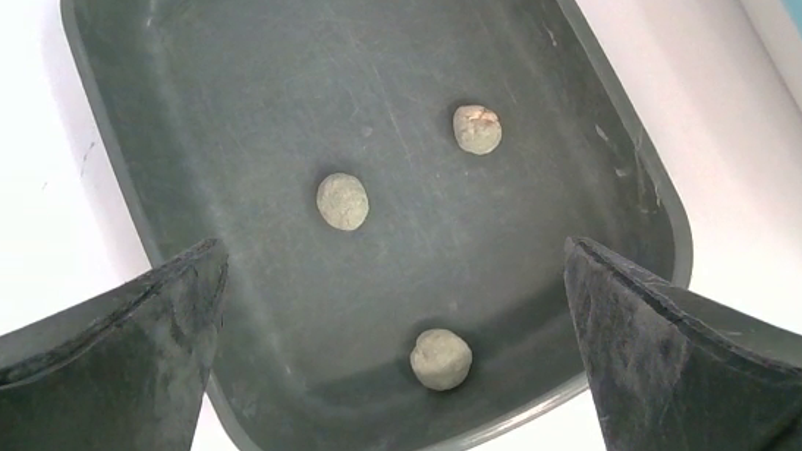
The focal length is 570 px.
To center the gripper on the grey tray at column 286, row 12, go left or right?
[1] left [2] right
1

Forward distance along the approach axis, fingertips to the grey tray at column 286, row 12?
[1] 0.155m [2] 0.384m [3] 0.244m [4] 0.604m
3

